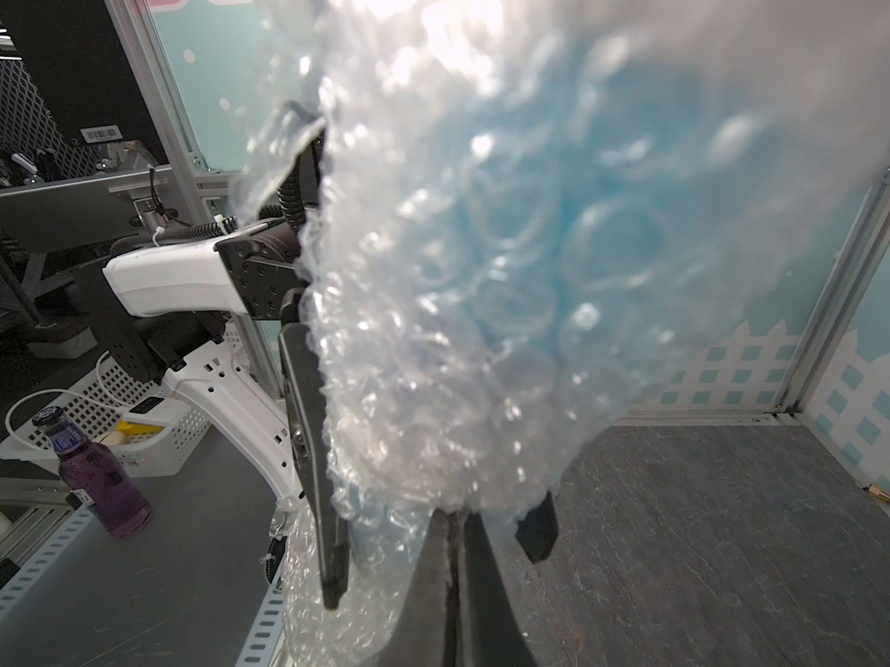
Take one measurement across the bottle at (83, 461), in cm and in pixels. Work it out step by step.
Real span ≈ 21.6 cm
Edge pixels: (39, 411), (141, 527)
Apparent span = √((141 − 39)² + (527 − 411)²) = 154 px
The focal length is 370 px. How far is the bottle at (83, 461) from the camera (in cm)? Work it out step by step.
Depth = focal length × real span ÷ apparent span = 370 × 21.6 ÷ 154 = 51.9 cm
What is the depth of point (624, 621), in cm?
43.3
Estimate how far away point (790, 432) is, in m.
0.634
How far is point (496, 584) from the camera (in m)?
0.067
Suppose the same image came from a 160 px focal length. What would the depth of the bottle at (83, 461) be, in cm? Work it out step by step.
Depth = focal length × real span ÷ apparent span = 160 × 21.6 ÷ 154 = 22.4 cm
